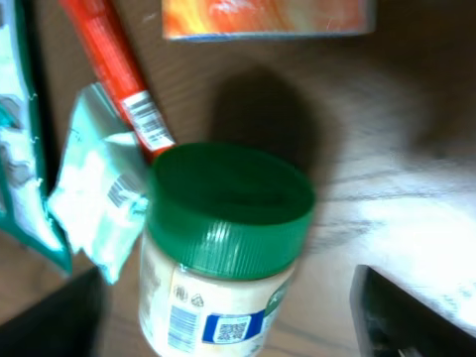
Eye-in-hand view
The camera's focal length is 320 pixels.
Input: If the picture were mirrored top-to-bottom, would the orange pack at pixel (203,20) then sit nearer the top edge than the green lid?
Output: No.
Input: Would choosing the red packet at pixel (139,104) be an error if the request was for whichever of the red packet at pixel (139,104) and the green lid is further left in the image?
Output: No.
Input: Switching this landscape shot to portrait by rotating it 90 degrees to the right, is the red packet at pixel (139,104) below or above the green lid?
Output: Above.
Input: In a depth map coloured red for near and blue for far, would the red packet at pixel (139,104) be bluer than the orange pack?
Output: Yes.
Input: Pulled directly away from the camera, would the orange pack lead the way ahead of the red packet at pixel (139,104)?
Output: No.
